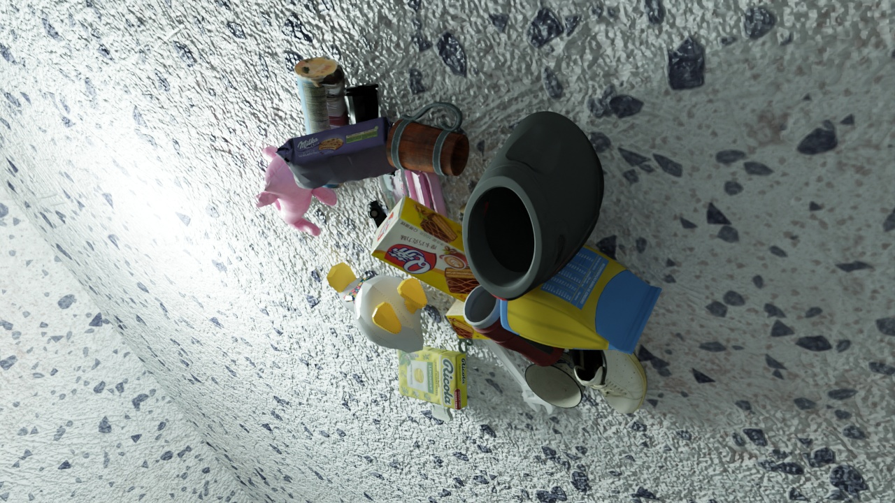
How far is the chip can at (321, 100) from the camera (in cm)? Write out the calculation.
Opposite edges: (316, 57), (330, 129)
True size parallel to the image plane ≈ 12.8 cm
Size in pixels = √((330 − 316)² + (129 − 57)²) = 73 px
Focal length ≈ 640 px
Distance = focal length × true size / size in pixels = 640 × 12.8 / 73 = 112.2 cm
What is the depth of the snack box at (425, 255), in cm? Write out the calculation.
Opposite edges: (375, 231), (478, 284)
True size parallel to the image plane ≈ 19.8 cm
Size in pixels = √((478 − 375)² + (284 − 231)²) = 116 px
Distance = focal length × true size / size in pixels = 640 × 19.8 / 116 = 109.2 cm
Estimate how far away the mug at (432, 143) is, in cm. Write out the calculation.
Opposite edges: (385, 142), (469, 142)
True size parallel to the image plane ≈ 13.2 cm
Size in pixels = 469 − 385 = 84 px
Distance = focal length × true size / size in pixels = 640 × 13.2 / 84 = 100.6 cm
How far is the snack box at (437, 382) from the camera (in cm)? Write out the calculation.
Opposite edges: (398, 377), (466, 377)
True size parallel to the image plane ≈ 15.2 cm
Size in pixels = 466 − 398 = 68 px
Distance = focal length × true size / size in pixels = 640 × 15.2 / 68 = 143.1 cm
